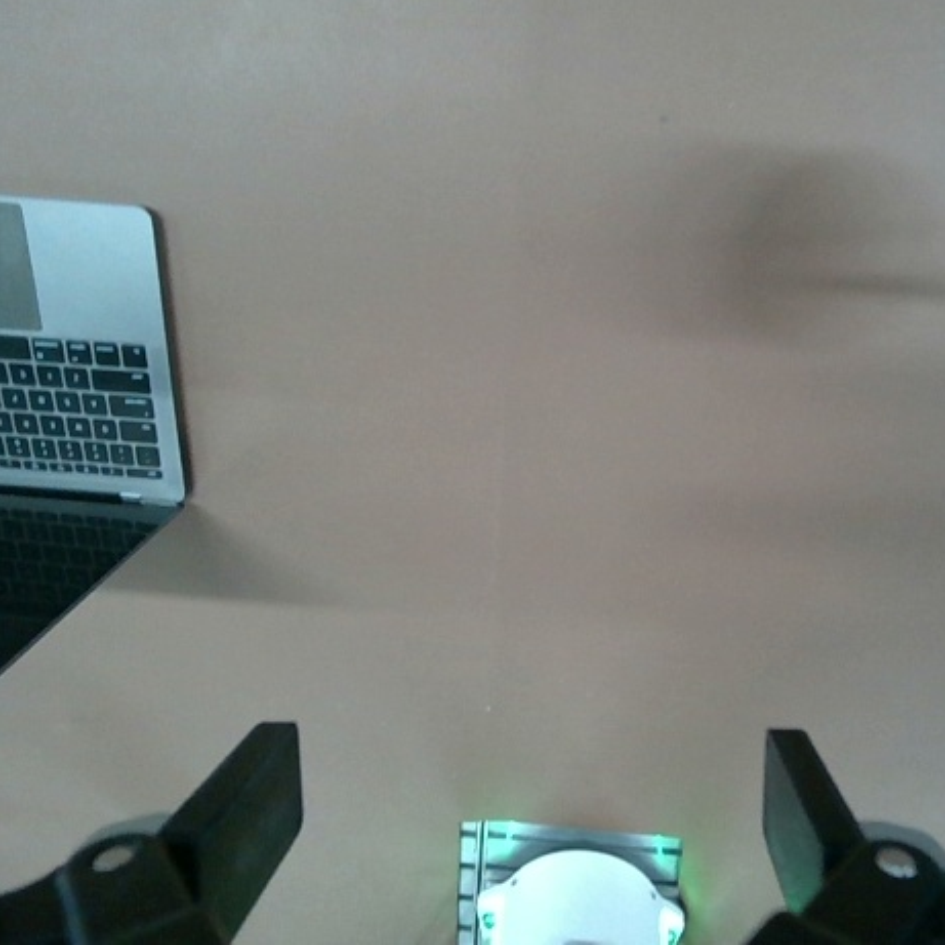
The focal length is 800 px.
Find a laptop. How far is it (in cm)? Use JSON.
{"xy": [60, 468], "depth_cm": 57.6}
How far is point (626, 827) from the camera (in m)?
0.692
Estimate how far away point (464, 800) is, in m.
0.686
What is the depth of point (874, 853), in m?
0.106
